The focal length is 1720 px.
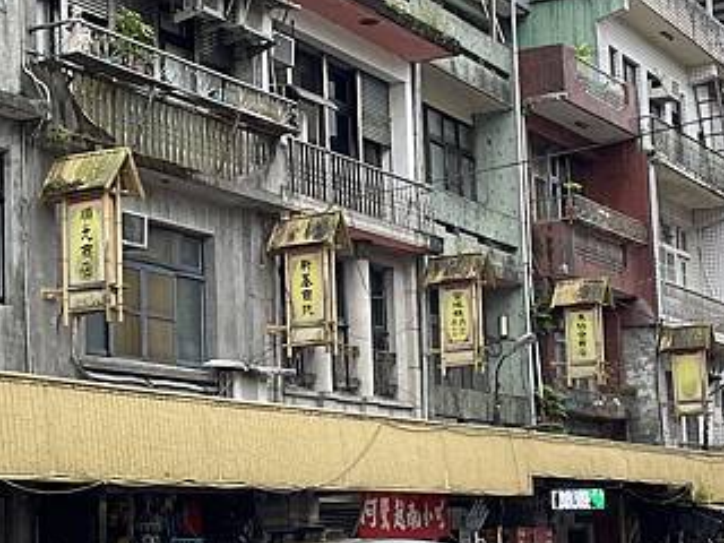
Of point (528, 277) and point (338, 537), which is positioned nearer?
point (338, 537)

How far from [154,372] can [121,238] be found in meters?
2.93

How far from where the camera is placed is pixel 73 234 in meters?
19.3

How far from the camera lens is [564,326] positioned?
113ft

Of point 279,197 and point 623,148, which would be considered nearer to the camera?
point 279,197

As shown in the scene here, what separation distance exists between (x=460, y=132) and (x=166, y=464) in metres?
17.3

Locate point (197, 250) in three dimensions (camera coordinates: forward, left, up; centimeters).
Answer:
(2322, 222, 29)

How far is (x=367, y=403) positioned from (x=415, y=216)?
148 inches

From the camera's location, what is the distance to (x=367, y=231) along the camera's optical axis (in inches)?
1068

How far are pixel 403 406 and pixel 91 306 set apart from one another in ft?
33.2

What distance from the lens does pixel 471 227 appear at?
32248 millimetres

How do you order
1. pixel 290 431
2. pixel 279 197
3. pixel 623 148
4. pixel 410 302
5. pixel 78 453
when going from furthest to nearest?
pixel 623 148
pixel 410 302
pixel 279 197
pixel 290 431
pixel 78 453

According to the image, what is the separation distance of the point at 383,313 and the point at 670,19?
15.4 meters

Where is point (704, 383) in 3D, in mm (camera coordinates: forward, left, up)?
(37885, -7524, -2462)

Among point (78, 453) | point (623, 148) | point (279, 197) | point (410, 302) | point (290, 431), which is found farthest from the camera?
point (623, 148)

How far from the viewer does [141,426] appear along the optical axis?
17.7 m

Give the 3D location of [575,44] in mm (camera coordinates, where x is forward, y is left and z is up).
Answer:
(37962, -4695, 4995)

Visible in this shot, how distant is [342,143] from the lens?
28402 millimetres

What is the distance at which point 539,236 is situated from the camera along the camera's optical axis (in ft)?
113

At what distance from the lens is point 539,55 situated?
34635 mm

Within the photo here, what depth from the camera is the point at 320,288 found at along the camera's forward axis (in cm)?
2368

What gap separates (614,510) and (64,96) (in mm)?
18188

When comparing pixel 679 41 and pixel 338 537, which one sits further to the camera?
pixel 679 41
